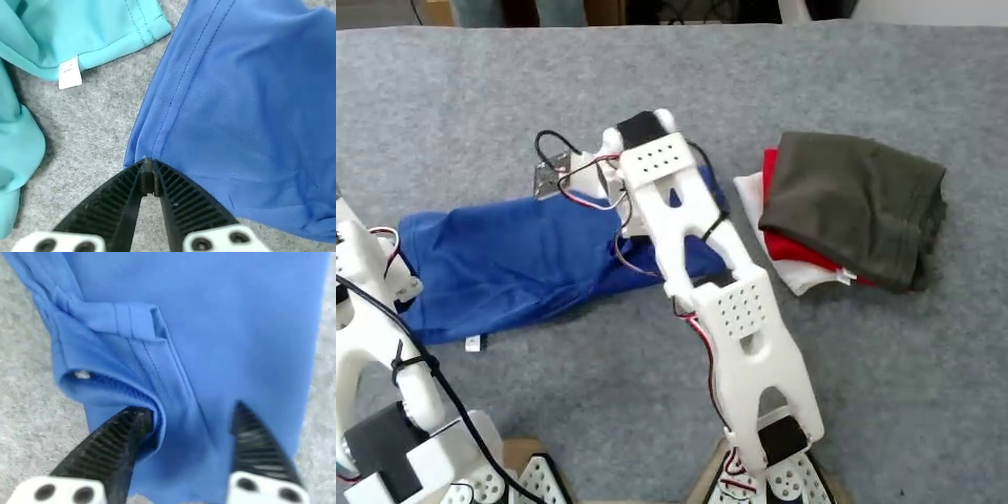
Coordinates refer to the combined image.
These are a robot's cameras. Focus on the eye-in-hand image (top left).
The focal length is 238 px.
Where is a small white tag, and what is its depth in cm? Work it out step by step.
Position in the image: (70, 73)
Edges: (59, 74), (79, 70)
Size in the image = sqrt((79 - 59)^2 + (74 - 70)^2) = 20 px
Real size ≈ 1.3 cm
Depth = focal length * real size / size in the image = 238 * 1.3 / 20 = 15.5 cm
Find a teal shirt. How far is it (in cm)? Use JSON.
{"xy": [79, 27], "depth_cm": 14.8}
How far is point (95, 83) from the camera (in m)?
0.157
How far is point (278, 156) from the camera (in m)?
0.158
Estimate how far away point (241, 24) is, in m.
0.134
